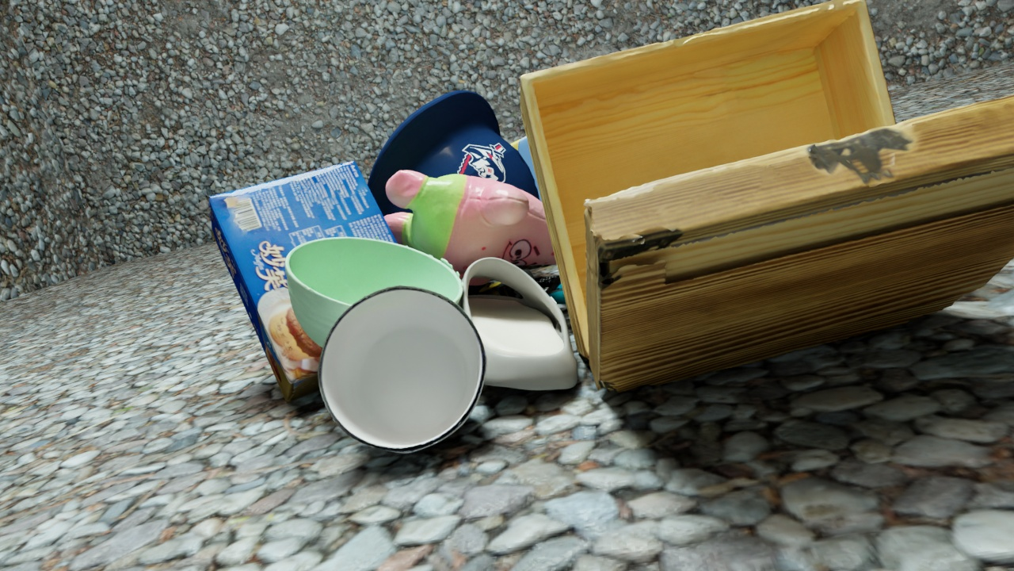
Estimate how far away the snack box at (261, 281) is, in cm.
72.6
